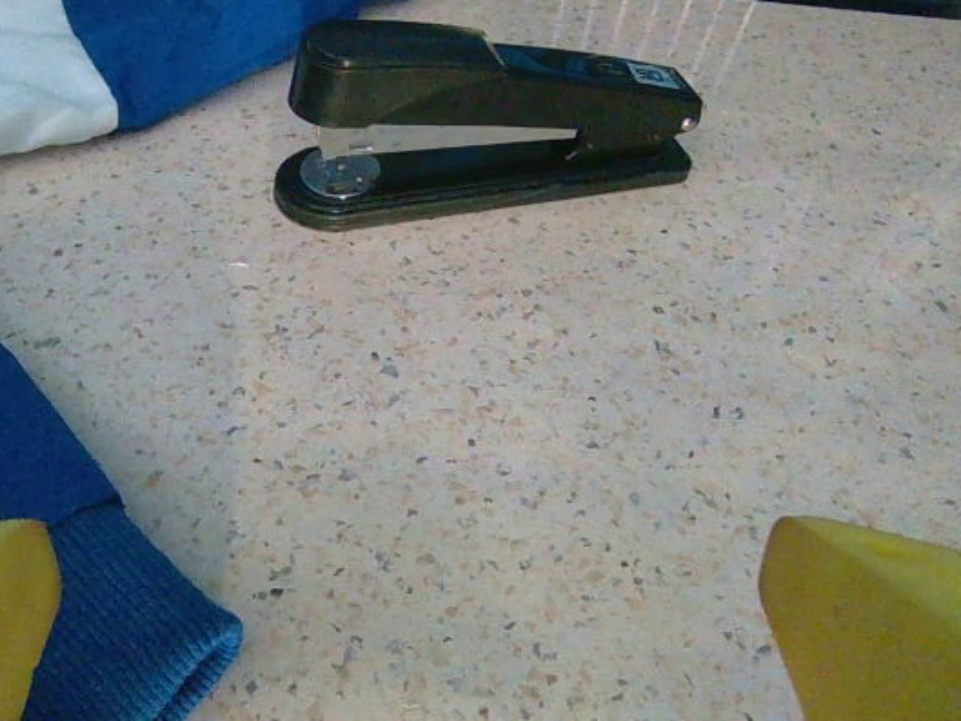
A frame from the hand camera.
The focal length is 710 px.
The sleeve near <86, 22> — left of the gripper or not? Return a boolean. True
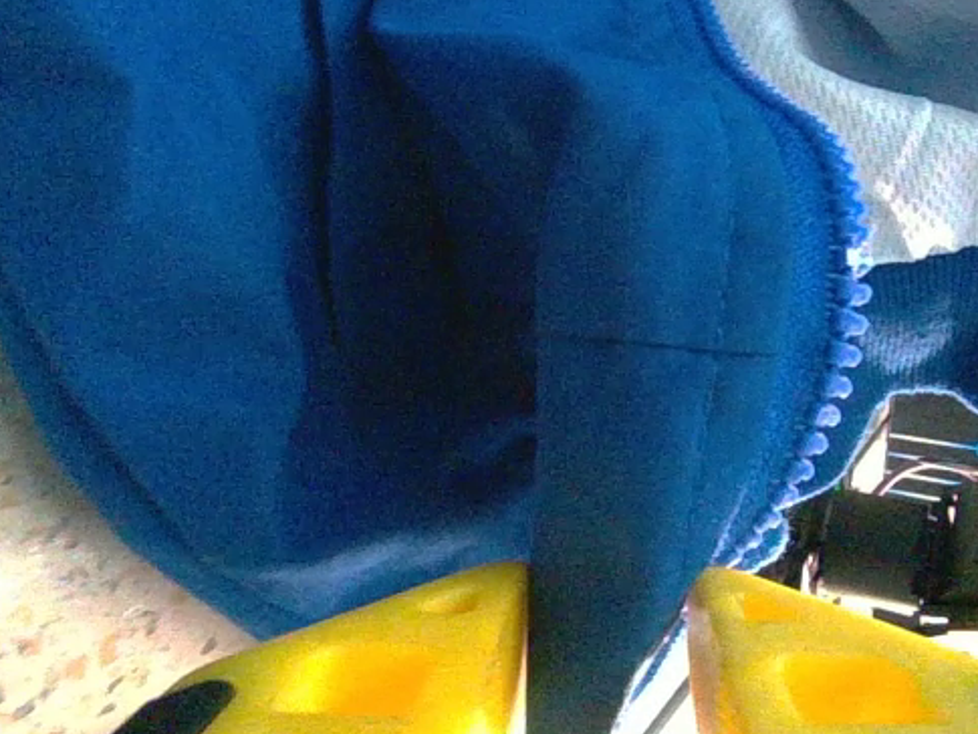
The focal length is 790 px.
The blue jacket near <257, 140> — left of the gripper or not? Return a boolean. True
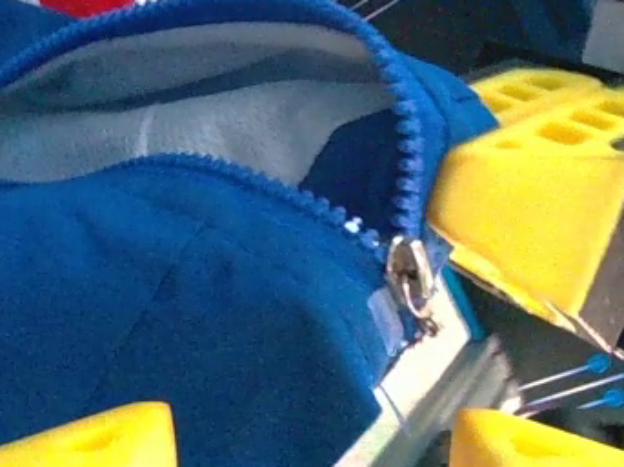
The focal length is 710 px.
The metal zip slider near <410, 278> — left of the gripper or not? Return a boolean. False
